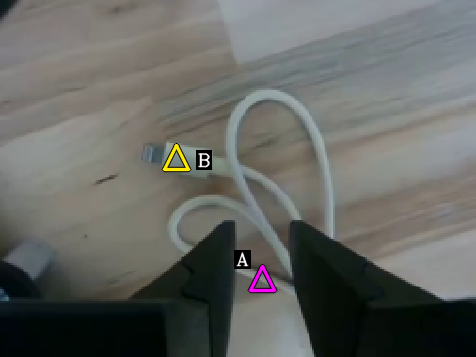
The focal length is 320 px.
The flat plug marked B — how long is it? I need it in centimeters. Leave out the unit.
2.9
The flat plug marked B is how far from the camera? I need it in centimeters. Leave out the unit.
10.7
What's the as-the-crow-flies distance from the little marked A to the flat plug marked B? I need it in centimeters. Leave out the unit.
5.8
